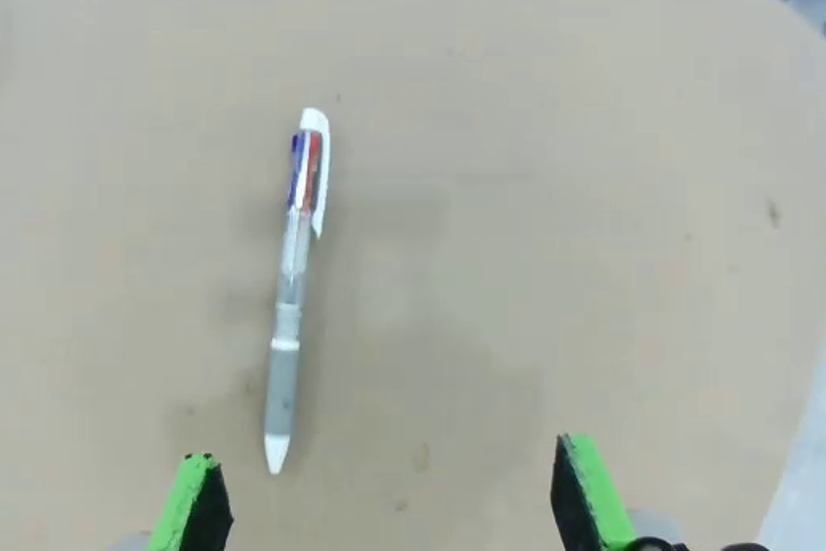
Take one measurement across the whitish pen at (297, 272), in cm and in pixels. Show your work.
Actual size ≈ 14.9 cm
Opposite edges: (277, 473), (315, 109)
Apparent size = √((315 - 277)² + (473 - 109)²) = 366 px
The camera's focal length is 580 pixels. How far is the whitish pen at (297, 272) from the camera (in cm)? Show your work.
Depth = focal length · actual size / apparent size = 580 · 14.9 / 366 = 23.6 cm
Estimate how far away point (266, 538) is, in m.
0.237
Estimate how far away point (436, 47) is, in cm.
22.8
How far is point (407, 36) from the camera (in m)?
0.226
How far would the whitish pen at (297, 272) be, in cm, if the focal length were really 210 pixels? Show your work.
Depth = focal length · actual size / apparent size = 210 · 14.9 / 366 = 8.5 cm
